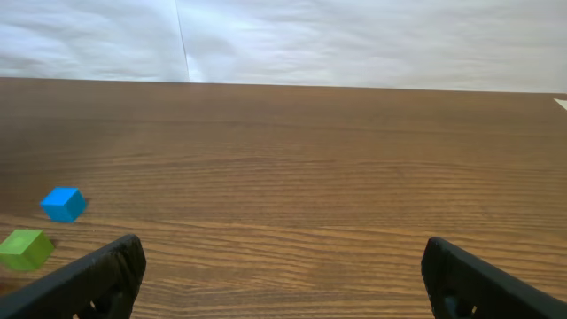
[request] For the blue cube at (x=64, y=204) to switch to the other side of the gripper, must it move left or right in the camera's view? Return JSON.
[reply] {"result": "right"}
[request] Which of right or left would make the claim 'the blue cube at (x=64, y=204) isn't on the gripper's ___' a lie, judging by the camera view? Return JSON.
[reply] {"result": "left"}
